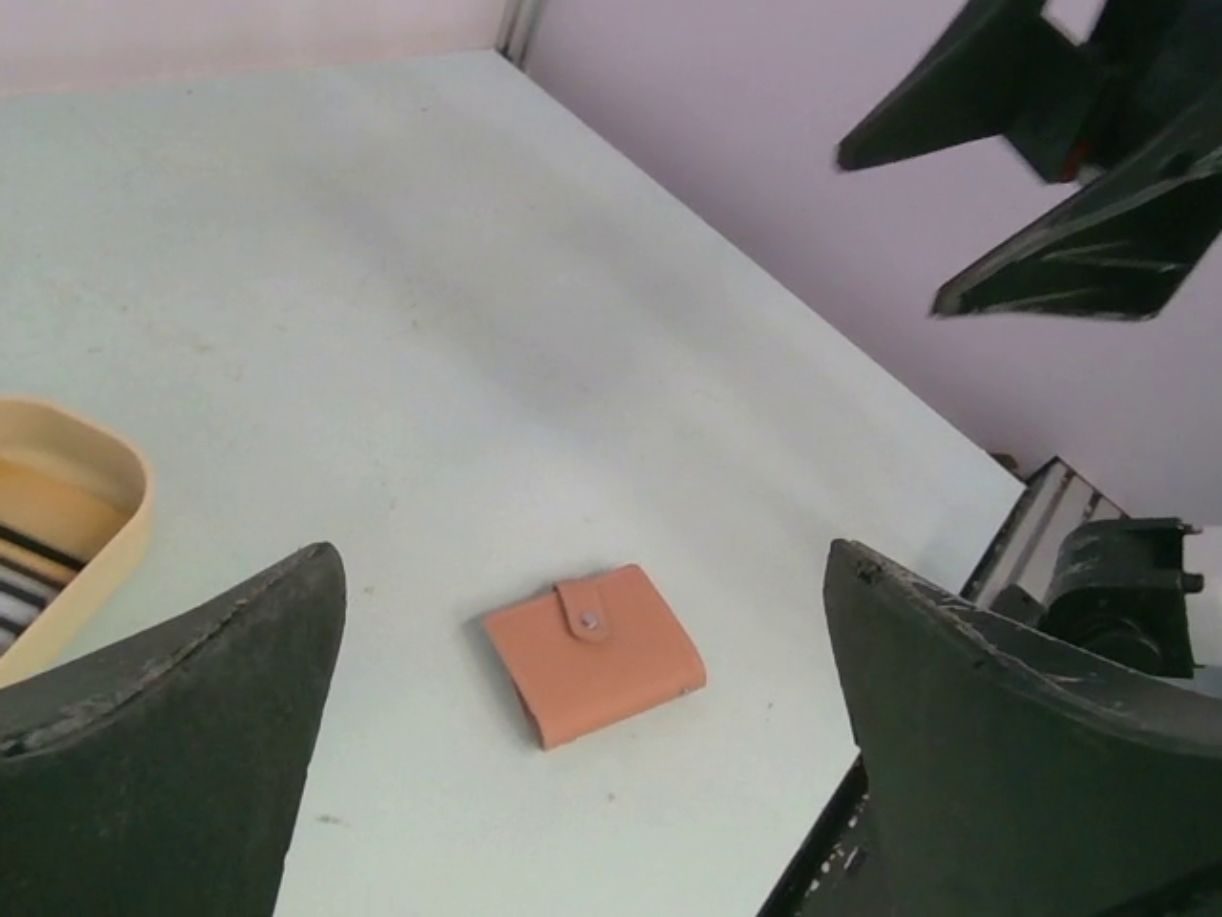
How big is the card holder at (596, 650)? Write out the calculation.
Real span ≈ 7.8 cm
Opposite edges: (565, 582), (627, 718)
Span in the image = √((627 - 565)² + (718 - 582)²) = 149 px
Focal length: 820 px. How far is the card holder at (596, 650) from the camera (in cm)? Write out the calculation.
Depth = focal length · real span / span in the image = 820 · 7.8 / 149 = 42.9 cm
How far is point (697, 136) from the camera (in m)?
0.844
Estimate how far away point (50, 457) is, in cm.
38.9
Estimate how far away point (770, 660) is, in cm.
49.6
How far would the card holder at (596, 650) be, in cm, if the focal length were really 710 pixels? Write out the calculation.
Depth = focal length · real span / span in the image = 710 · 7.8 / 149 = 37.2 cm
